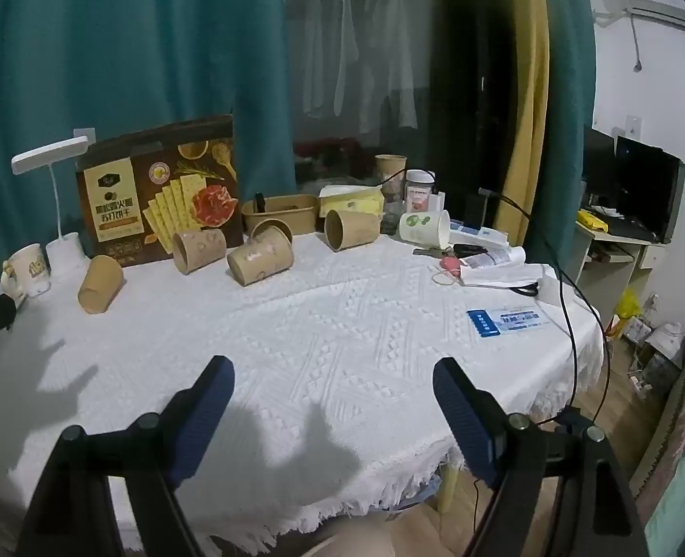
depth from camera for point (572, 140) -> 0.664 meters
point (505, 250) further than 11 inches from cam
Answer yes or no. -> yes
